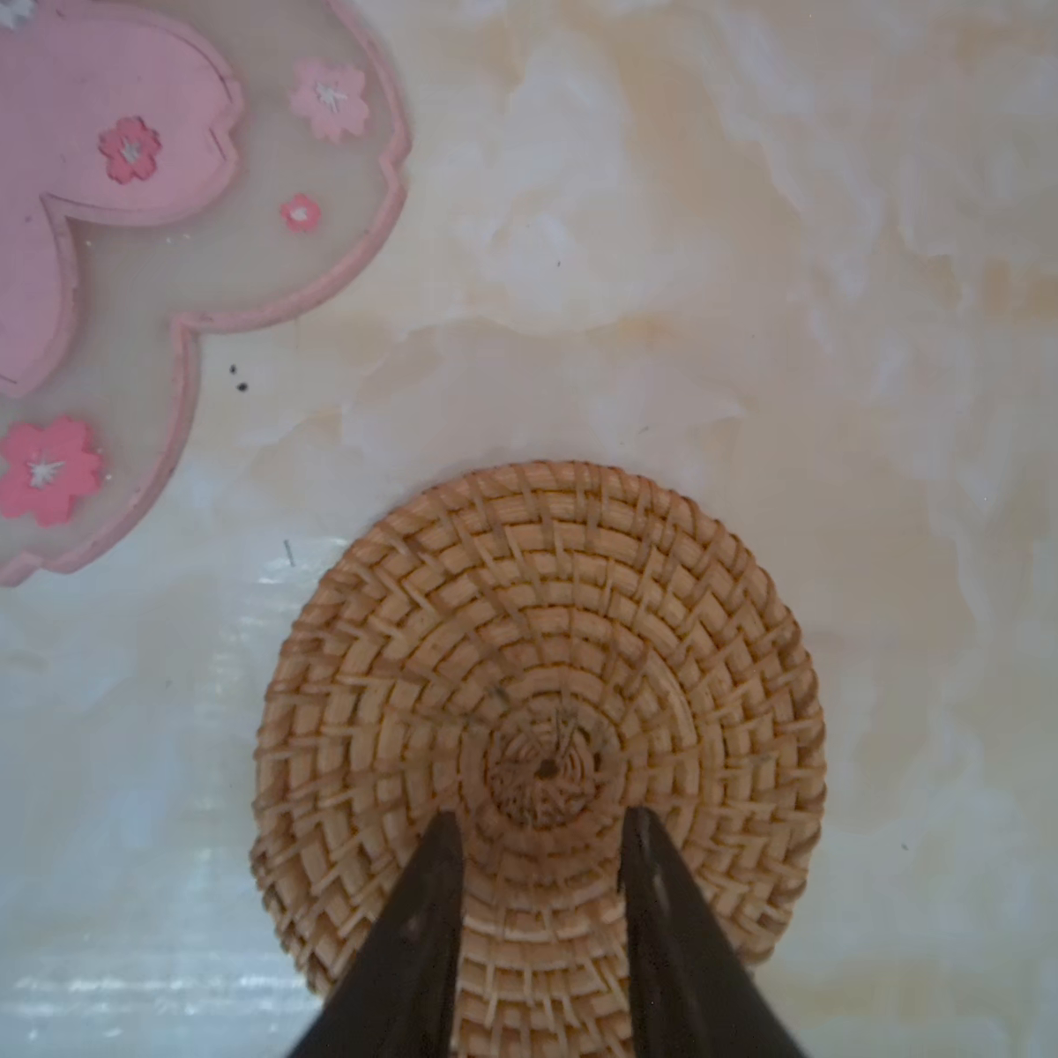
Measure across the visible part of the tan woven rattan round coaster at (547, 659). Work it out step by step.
True span ≈ 10.6 cm
Opposite edges: (257, 759), (823, 759)
Span in pixels = 823 − 257 = 566 px
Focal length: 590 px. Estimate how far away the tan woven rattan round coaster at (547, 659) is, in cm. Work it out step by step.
Distance = focal length × true span / span in pixels = 590 × 10.6 / 566 = 11.0 cm
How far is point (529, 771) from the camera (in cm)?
11.1
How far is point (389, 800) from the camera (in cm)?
10.7
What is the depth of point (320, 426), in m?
0.110
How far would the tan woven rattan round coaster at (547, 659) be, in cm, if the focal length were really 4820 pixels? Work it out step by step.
Distance = focal length × true span / span in pixels = 4820 × 10.6 / 566 = 90.3 cm
